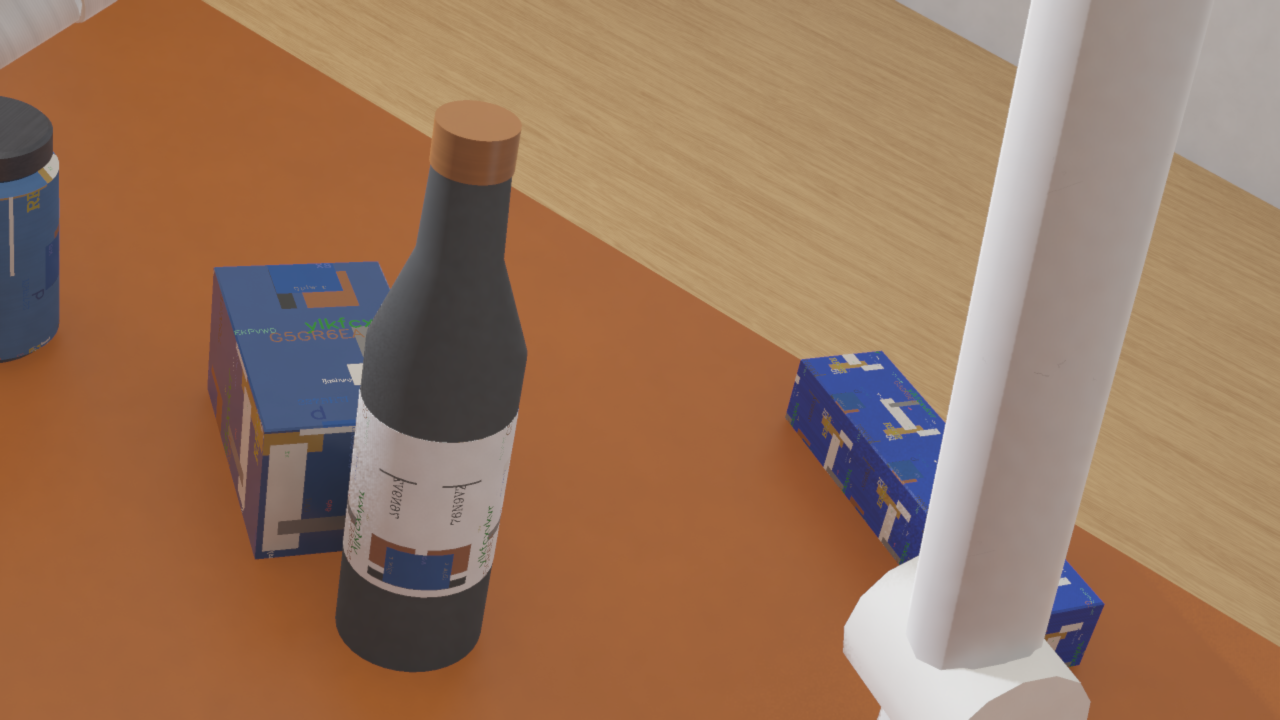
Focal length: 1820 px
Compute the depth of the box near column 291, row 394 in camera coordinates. 75 cm
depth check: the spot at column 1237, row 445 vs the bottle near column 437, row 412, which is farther the spot at column 1237, row 445
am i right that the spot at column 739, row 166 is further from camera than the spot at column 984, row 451 yes
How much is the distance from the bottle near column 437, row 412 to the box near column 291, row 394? 12 cm
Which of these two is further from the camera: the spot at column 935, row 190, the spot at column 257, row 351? the spot at column 935, row 190
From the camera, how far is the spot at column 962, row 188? 296 cm
